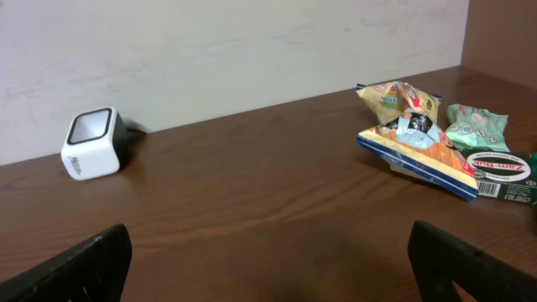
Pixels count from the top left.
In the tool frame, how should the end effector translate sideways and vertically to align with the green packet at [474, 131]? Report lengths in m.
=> Right: 0.275m / down: 0.055m
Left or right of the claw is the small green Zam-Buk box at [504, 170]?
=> Right
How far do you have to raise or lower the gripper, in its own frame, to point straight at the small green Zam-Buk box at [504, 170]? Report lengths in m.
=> Down: 0.073m
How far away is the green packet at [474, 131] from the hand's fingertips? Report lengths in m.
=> 0.388m
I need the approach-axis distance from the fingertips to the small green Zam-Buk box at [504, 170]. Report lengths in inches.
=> 7.5in
